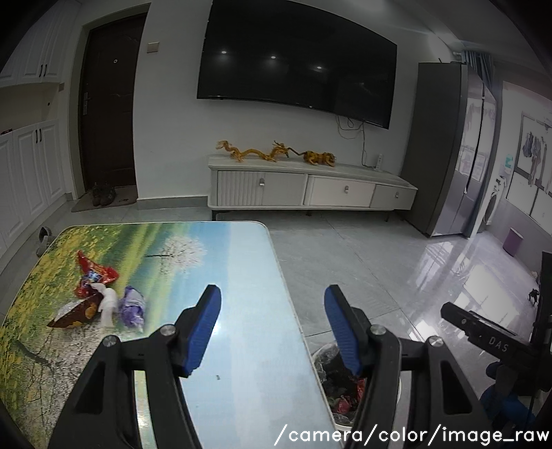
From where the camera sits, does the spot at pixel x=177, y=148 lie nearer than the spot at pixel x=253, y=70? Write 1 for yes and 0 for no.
0
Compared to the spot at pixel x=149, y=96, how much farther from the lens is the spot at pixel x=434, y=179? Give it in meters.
0.42 meters.
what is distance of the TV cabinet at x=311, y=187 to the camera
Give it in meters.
1.41 meters.
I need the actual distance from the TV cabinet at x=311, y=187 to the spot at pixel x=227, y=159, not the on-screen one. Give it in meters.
0.59 meters.
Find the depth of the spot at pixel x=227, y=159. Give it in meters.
1.30 meters.
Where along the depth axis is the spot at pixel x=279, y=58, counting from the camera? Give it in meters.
1.07 meters.
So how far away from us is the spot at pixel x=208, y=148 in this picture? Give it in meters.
1.37 meters.
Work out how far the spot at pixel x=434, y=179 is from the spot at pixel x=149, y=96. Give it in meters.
2.39 meters.
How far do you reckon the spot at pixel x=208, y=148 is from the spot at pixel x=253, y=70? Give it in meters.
0.63 meters.
